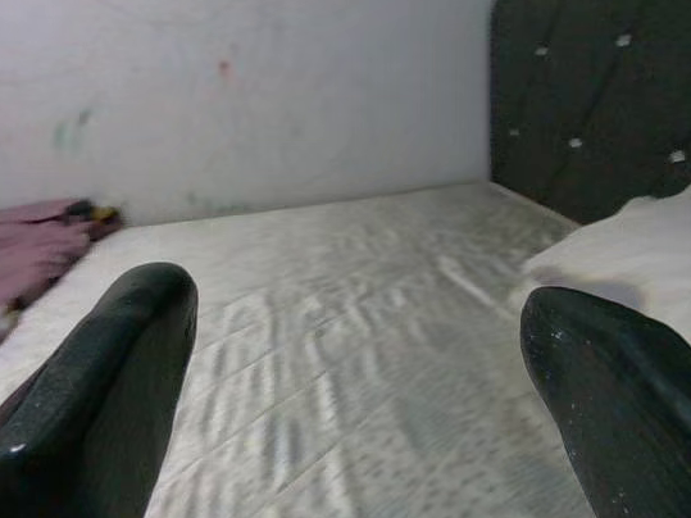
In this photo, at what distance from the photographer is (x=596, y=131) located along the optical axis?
3.327 ft

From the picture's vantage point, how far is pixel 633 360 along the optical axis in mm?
72

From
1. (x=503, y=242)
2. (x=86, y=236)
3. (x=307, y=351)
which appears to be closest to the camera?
(x=307, y=351)

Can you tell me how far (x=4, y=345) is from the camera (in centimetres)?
83.2

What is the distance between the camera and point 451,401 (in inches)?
23.58

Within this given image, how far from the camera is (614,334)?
0.078 metres

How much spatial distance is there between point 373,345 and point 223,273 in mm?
432

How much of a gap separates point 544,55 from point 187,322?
124.6 cm

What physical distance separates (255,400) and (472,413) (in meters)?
0.253

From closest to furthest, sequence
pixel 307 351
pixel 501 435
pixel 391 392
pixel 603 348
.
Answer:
1. pixel 603 348
2. pixel 501 435
3. pixel 391 392
4. pixel 307 351

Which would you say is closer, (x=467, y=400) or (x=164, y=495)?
(x=164, y=495)

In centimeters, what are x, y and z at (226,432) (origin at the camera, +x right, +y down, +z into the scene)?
(-13.3, 19.3, 57.5)

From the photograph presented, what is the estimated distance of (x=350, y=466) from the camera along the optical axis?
514 millimetres

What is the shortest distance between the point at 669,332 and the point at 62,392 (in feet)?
0.270

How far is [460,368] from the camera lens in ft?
2.168

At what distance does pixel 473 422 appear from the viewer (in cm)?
56.2

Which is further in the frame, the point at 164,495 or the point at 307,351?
the point at 307,351

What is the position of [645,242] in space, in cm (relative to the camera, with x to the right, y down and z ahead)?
(33.4, -1.8, 59.5)

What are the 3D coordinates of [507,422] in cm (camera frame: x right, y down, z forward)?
(17.1, 17.4, 56.0)

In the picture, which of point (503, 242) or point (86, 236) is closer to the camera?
point (503, 242)

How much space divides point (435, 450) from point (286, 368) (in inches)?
9.45

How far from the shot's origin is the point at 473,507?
17.90 inches

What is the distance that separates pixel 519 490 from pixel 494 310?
1.183 feet
